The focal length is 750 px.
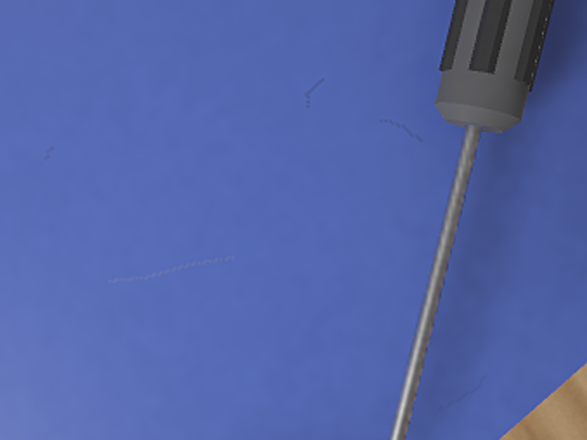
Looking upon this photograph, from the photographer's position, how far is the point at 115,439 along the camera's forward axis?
175mm

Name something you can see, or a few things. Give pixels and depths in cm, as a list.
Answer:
- screwdriver (499, 28): 15.2 cm

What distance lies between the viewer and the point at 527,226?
0.17 m

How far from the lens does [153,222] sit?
0.17 metres

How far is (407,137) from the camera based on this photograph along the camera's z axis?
0.565 feet

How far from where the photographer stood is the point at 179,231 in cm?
17.2

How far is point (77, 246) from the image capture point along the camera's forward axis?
0.17 m

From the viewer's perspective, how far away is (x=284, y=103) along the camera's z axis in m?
0.17

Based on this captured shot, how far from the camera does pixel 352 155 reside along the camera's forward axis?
172 millimetres
